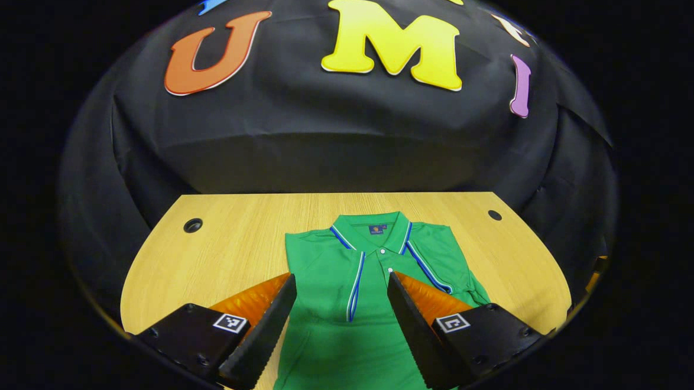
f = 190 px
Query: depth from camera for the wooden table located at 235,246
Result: ~12.1 inches.
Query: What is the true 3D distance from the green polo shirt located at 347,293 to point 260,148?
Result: ~15.2 inches.
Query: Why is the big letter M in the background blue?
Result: The big letter M is actually yellow, not blue.
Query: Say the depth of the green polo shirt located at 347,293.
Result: ~9.6 inches.
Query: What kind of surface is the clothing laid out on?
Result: It is laid out on a light-coloured table top with a wood-grain look.
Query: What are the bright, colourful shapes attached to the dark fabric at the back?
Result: They are large decorative letters, including a U and an M.
